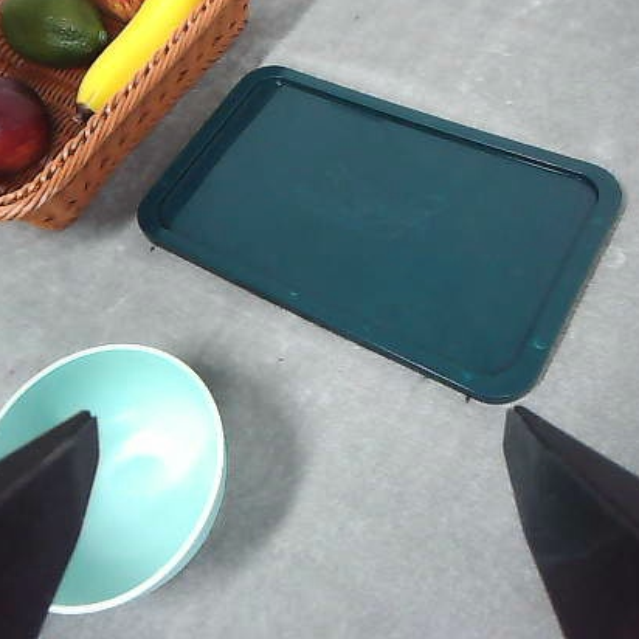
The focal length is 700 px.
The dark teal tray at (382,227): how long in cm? About 27.1 cm
